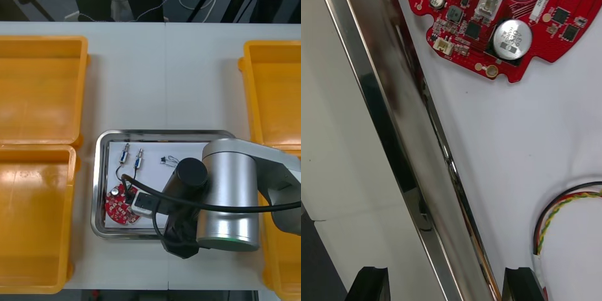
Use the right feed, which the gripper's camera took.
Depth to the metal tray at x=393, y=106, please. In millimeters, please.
about 121 mm
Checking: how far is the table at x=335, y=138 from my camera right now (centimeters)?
about 16.7 cm
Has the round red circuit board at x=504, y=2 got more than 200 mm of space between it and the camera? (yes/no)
no
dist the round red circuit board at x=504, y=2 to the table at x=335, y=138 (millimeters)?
about 128 mm
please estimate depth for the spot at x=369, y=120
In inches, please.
about 6.2 in
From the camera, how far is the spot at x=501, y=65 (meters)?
about 0.125 m
